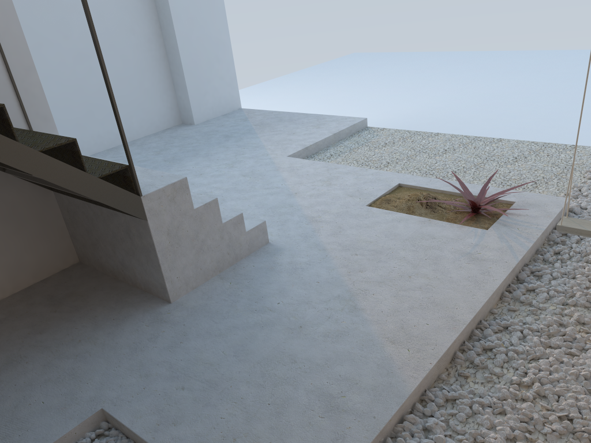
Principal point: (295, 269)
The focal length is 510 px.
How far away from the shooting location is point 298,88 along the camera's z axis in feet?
41.9

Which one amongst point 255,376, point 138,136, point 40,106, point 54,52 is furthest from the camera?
point 138,136

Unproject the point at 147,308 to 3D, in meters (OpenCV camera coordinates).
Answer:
(-0.94, 0.25, 3.23)

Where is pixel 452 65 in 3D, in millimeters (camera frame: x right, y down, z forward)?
(4014, -5233, 13053)

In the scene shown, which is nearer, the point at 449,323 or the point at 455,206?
the point at 449,323

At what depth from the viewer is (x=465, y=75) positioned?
1183cm

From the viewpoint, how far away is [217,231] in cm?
340

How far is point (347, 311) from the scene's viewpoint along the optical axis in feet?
9.68

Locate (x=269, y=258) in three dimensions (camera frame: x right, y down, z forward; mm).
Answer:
(-182, -82, 3619)

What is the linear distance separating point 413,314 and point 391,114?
7.51 metres

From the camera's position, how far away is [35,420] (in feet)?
8.10

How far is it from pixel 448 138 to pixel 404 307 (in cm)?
360

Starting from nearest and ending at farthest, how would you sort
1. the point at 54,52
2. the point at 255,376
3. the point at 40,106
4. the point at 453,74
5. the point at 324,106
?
the point at 255,376, the point at 40,106, the point at 54,52, the point at 324,106, the point at 453,74

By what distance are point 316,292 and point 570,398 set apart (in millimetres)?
1470

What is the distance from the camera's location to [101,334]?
3038 mm

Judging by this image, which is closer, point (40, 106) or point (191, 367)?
point (191, 367)

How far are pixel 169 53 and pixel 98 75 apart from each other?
3.61 feet

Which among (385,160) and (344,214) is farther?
(385,160)

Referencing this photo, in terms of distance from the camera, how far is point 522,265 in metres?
3.28

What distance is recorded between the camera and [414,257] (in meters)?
3.39

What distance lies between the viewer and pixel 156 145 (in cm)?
665

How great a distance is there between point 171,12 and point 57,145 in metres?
5.06

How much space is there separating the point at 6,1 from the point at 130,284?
6.24 feet
